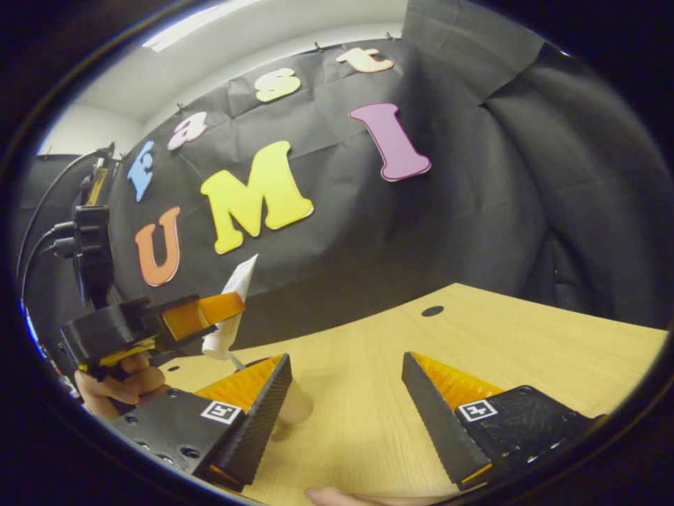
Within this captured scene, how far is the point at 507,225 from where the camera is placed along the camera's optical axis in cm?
52.3

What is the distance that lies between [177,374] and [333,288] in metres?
0.60

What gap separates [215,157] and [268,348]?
78.5cm

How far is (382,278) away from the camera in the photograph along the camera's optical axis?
24.01 inches

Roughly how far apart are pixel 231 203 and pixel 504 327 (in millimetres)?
800

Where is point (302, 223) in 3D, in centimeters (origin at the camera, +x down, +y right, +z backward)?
(-9.6, -9.8, -62.6)

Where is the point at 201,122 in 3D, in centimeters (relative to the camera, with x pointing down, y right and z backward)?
(-67.6, -62.5, -71.5)

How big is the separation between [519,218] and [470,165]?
9.39 inches

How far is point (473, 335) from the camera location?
0.963 ft

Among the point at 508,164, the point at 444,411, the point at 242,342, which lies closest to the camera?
the point at 444,411

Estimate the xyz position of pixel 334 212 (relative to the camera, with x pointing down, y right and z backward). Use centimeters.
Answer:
(-12.5, -0.7, -60.7)

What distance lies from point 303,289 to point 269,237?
200mm

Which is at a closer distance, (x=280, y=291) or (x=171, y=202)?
(x=280, y=291)

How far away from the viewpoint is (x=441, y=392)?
0.269 ft

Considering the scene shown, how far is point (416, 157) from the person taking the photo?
1.815 feet

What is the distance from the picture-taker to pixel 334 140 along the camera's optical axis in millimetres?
621

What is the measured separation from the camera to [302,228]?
625 mm

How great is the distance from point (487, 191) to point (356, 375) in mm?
632

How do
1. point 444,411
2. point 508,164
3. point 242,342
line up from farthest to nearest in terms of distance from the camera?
point 242,342, point 508,164, point 444,411

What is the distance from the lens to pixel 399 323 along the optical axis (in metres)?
0.48

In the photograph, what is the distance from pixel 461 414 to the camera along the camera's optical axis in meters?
0.06

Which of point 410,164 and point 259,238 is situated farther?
point 259,238

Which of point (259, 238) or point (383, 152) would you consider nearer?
point (383, 152)
